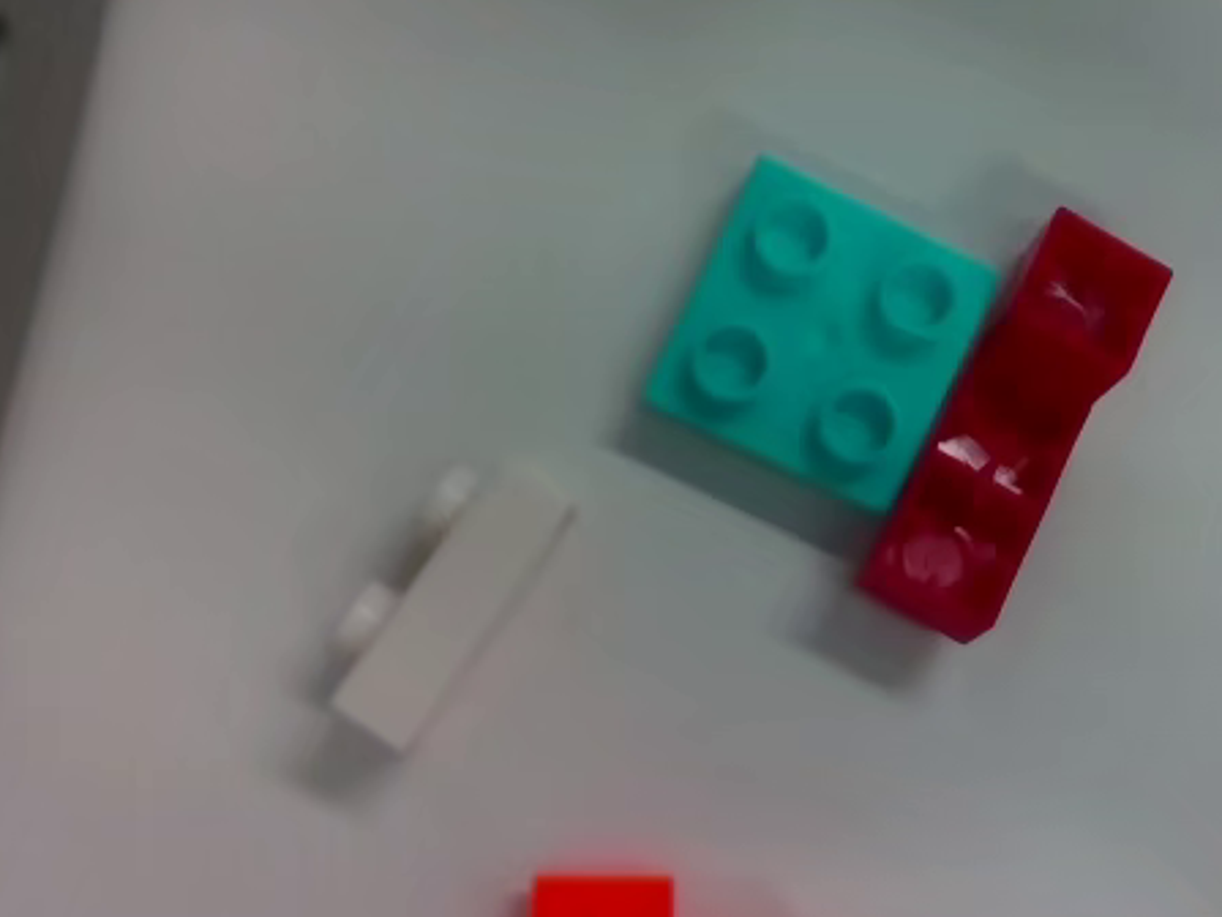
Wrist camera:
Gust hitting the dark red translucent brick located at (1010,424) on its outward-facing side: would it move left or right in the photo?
left

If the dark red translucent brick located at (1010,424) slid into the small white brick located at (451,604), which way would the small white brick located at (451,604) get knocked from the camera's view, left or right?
left

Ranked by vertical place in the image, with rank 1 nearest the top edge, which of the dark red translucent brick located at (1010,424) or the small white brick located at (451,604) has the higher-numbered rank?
the small white brick

